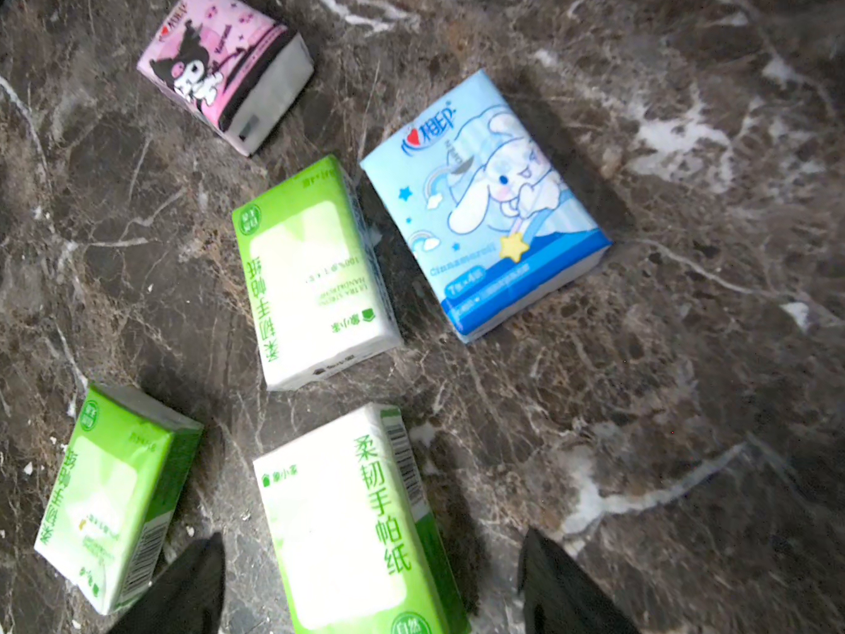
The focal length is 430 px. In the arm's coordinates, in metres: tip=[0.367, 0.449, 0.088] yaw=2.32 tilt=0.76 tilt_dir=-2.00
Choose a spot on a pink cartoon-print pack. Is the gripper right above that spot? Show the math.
Pink cartoon-print pack: pixel (215, 43)
Going straight down, the gripper lands at: (419, 512)
Gap right in the image ≈ -0.089 m
Gap up in the image ≈ 0.184 m
Image right, in the arm's axes = (cos(yaw), sin(yaw)) = (cos(2.32), sin(2.32)) = (-0.681, 0.732)
Image up, in the arm's axes = (-sin(yaw), cos(yaw)) = (-0.732, -0.681)
Move = gap right * image right + gap up * image up = -0.089 * (-0.681, 0.732) + 0.184 * (-0.732, -0.681) = (-0.074, -0.190) m
New position = tip + move = (0.367, 0.449) + (-0.074, -0.190) = (0.293, 0.259) m
Distance to move = sqrt((-0.074)^2 + (-0.190)^2) = 0.204 m
Lined up (within 0.02 m)? 0.204 >= 0.02, so no
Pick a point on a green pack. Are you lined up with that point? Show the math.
Green pack: pixel (130, 450)
Going straight down, the gripper lands at: (419, 512)
Gap right in the image ≈ -0.122 m
Gap up in the image ≈ 0.015 m
Image right, in the arm's axes = (cos(yaw), sin(yaw)) = (cos(2.32), sin(2.32)) = (-0.681, 0.732)
Image up, in the arm's axes = (-sin(yaw), cos(yaw)) = (-0.732, -0.681)
Move = gap right * image right + gap up * image up = -0.122 * (-0.681, 0.732) + 0.015 * (-0.732, -0.681) = (0.072, -0.100) m
New position = tip + move = (0.367, 0.449) + (0.072, -0.100) = (0.439, 0.349) m
Distance to move = sqrt(0.072^2 + (-0.100)^2) = 0.123 m
Lined up (within 0.02 m)? 0.123 >= 0.02, so no
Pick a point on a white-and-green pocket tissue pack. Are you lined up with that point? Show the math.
White-and-green pocket tissue pack: pixel (316, 287)
Going straight down, the gripper lands at: (419, 512)
Gap right in the image ≈ -0.034 m
Gap up in the image ≈ 0.072 m
Image right, in the arm's axes = (cos(yaw), sin(yaw)) = (cos(2.32), sin(2.32)) = (-0.681, 0.732)
Image up, in the arm's axes = (-sin(yaw), cos(yaw)) = (-0.732, -0.681)
Move = gap right * image right + gap up * image up = -0.034 * (-0.681, 0.732) + 0.072 * (-0.732, -0.681) = (-0.030, -0.074) m
New position = tip + move = (0.367, 0.449) + (-0.030, -0.074) = (0.337, 0.375) m
Distance to move = sqrt((-0.030)^2 + (-0.074)^2) = 0.080 m
Lined up (within 0.02 m)? 0.080 >= 0.02, so no
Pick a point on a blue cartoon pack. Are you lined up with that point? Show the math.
Blue cartoon pack: pixel (501, 232)
Going straight down, the gripper lands at: (419, 512)
Gap right in the image ≈ 0.031 m
Gap up in the image ≈ 0.083 m
Image right, in the arm's axes = (cos(yaw), sin(yaw)) = (cos(2.32), sin(2.32)) = (-0.681, 0.732)
Image up, in the arm's axes = (-sin(yaw), cos(yaw)) = (-0.732, -0.681)
Move = gap right * image right + gap up * image up = 0.031 * (-0.681, 0.732) + 0.083 * (-0.732, -0.681) = (-0.082, -0.034) m
New position = tip + move = (0.367, 0.449) + (-0.082, -0.034) = (0.285, 0.415) m
Distance to move = sqrt((-0.082)^2 + (-0.034)^2) = 0.089 m
Lined up (within 0.02 m)? 0.089 >= 0.02, so no
